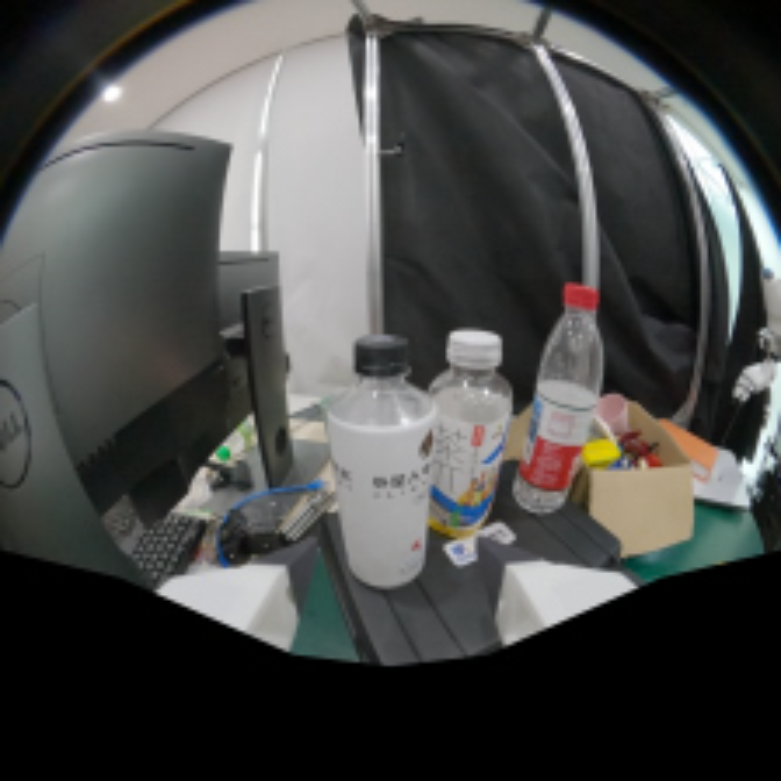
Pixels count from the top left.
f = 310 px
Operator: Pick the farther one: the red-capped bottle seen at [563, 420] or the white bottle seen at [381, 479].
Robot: The red-capped bottle
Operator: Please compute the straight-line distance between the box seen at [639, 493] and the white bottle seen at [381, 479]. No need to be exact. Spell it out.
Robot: Thirty-eight centimetres
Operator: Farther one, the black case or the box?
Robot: The box
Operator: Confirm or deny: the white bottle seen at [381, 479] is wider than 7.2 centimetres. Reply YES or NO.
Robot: NO
